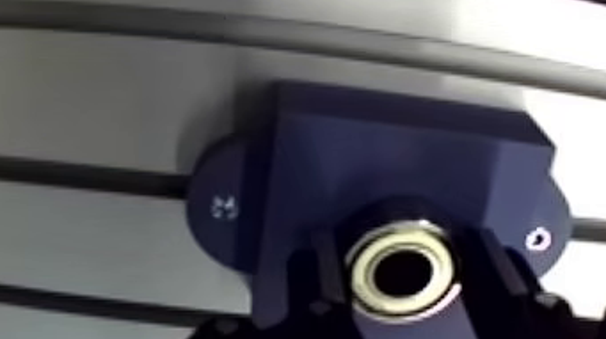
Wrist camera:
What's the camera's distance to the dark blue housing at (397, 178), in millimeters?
178 mm, roughly.
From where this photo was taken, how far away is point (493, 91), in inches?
I'd say 7.6 in.
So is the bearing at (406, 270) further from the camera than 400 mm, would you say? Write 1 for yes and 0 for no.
0
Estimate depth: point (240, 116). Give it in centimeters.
19.4 cm.
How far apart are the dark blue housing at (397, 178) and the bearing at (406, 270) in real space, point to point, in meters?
Approximately 0.026 m.
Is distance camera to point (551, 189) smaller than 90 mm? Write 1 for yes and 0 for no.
0
